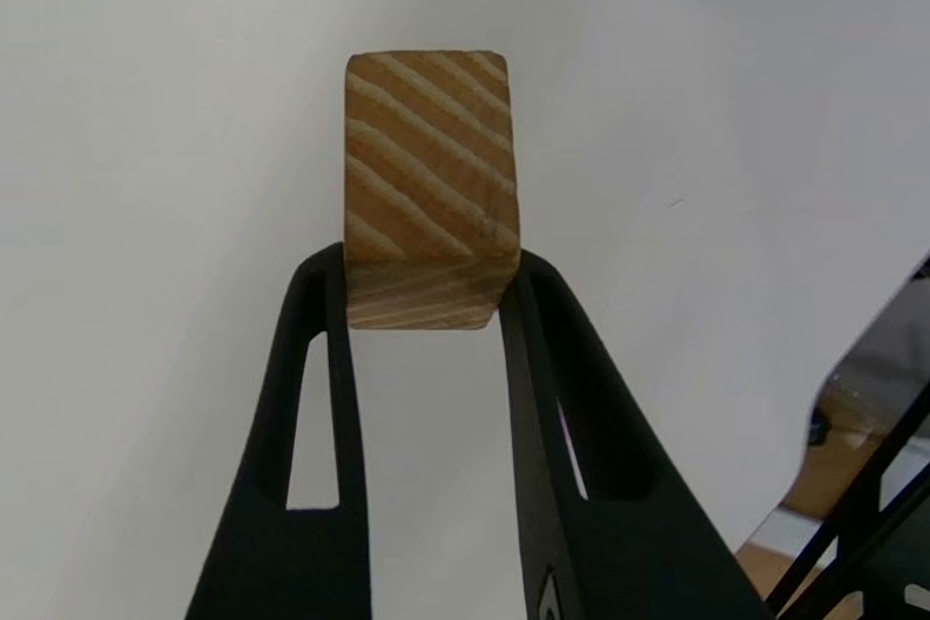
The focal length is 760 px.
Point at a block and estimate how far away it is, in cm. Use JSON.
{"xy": [429, 150], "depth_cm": 11.0}
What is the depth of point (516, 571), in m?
0.364
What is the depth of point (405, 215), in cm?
10.8
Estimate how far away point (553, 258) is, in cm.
30.3
